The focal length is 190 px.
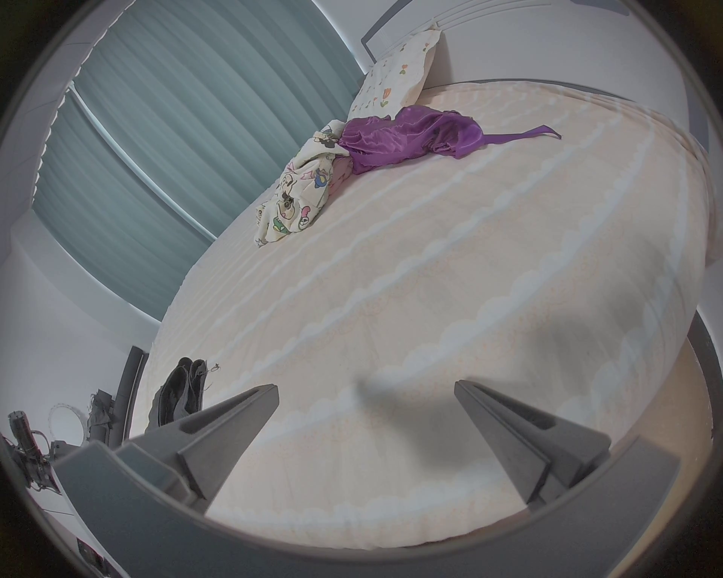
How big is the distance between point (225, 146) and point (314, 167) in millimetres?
1460

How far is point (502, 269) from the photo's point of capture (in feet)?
0.388

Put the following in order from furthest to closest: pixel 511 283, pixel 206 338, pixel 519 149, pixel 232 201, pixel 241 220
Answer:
1. pixel 232 201
2. pixel 241 220
3. pixel 206 338
4. pixel 519 149
5. pixel 511 283

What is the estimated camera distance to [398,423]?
103 millimetres

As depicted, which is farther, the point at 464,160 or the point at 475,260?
the point at 464,160

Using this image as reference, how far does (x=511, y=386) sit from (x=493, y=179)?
19.8 cm

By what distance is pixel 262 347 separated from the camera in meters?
0.211

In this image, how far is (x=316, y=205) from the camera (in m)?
0.311

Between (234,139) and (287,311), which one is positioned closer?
(287,311)

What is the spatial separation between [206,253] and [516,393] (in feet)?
5.388

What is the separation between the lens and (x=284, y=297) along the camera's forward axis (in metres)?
0.242

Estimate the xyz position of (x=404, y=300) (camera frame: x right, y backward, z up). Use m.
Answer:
(0.034, -0.150, -0.008)

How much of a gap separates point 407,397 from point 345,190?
343 millimetres

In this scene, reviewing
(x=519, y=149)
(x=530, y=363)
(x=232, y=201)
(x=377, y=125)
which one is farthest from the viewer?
(x=232, y=201)

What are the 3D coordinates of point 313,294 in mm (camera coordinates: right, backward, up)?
(-53, -214, -5)

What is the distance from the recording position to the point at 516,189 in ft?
0.473

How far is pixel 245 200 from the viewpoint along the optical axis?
1367 millimetres

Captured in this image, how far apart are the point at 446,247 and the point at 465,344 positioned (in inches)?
3.28

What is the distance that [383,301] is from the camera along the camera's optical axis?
15.9 centimetres

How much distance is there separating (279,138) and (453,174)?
1524 millimetres

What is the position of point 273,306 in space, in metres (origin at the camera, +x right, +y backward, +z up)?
(-0.117, -0.246, -0.022)

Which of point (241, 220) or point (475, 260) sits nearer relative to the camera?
point (475, 260)

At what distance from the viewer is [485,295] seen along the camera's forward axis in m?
0.117
